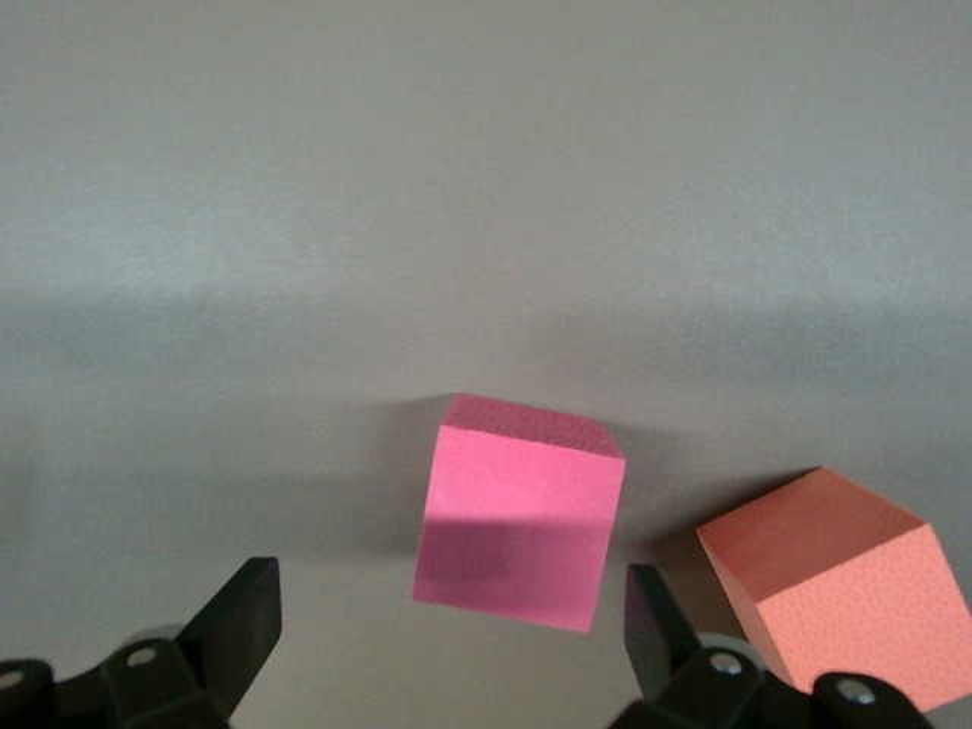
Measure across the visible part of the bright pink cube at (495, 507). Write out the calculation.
Real size ≈ 6.0 cm
Edge pixels: (426, 494), (611, 531)
Size in pixels = √((611 − 426)² + (531 − 494)²) = 189 px
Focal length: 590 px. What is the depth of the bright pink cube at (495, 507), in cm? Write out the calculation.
Distance from the camera = focal length × real size / size in pixels = 590 × 6.0 / 189 = 18.7 cm
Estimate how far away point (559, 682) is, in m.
0.26
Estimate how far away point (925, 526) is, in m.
0.18
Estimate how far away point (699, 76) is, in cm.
22.6
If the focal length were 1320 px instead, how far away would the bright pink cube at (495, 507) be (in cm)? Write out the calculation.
Distance from the camera = focal length × real size / size in pixels = 1320 × 6.0 / 189 = 41.9 cm
